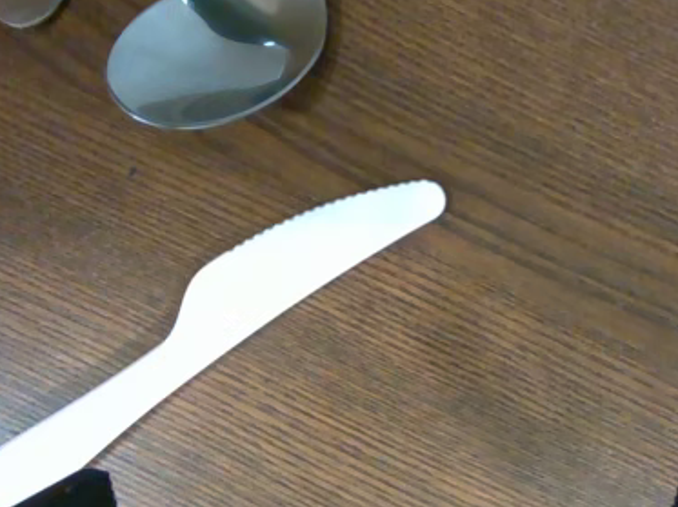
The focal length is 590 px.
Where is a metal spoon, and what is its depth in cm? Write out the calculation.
Pixel: (219, 49)
Edges: (112, 89), (326, 7)
Size in the image = √((326 - 112)² + (89 - 7)²) = 229 px
Real size ≈ 6.3 cm
Distance from the camera = focal length · real size / size in the image = 590 · 6.3 / 229 = 16.2 cm
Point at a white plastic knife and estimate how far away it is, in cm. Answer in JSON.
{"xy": [279, 268], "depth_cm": 16.0}
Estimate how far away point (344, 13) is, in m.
0.166
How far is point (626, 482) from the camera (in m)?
0.158
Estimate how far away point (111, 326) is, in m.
0.162
